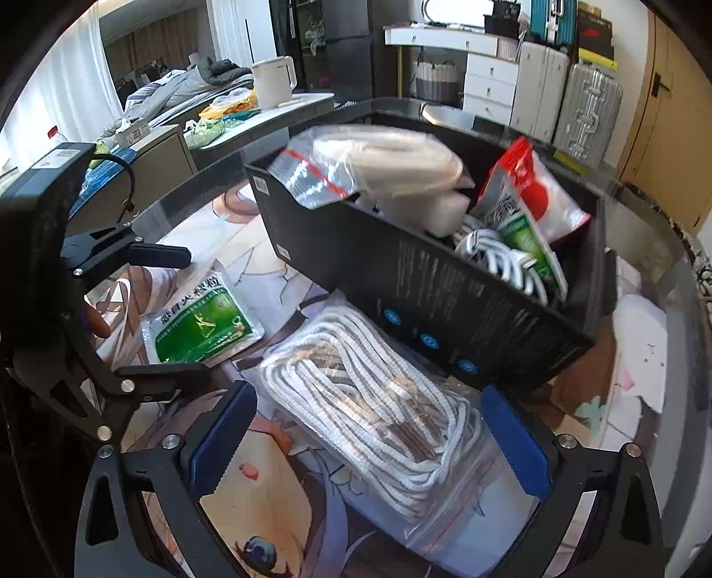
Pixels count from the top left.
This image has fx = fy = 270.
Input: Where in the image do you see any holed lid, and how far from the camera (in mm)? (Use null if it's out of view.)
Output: null
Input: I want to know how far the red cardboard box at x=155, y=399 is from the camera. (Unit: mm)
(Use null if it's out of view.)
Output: null
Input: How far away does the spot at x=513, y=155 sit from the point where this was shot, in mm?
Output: 120 mm
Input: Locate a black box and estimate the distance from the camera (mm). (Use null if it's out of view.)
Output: x=427, y=289, 104 mm
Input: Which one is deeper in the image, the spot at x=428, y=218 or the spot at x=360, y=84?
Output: the spot at x=360, y=84
